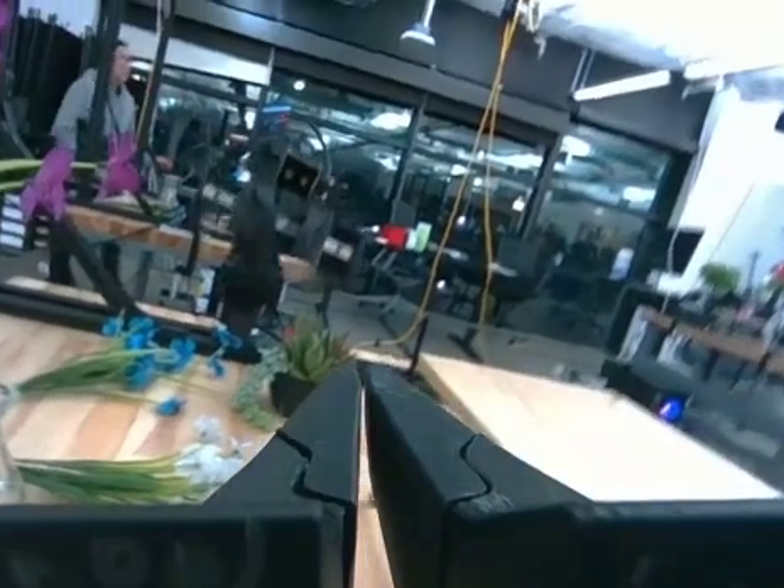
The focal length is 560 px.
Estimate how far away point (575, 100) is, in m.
4.15
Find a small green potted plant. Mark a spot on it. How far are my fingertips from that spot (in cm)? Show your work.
Where the fingertips would meet: pixel (376, 394), depth ≈ 10.9 cm
Small green potted plant: pixel (315, 347), depth ≈ 58.3 cm
Forward = object depth − fingertip depth = 58.3 − 10.9 = 47.4 cm
Right of the fingertips ≈ -1.8 cm
Down from the fingertips ≈ 3.1 cm
Total distance = √(forward² + right² + down²) = √(47.4² + (-1.8)² + 3.1²) = 47.5 cm
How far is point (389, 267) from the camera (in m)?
4.08
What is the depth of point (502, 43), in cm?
405.5
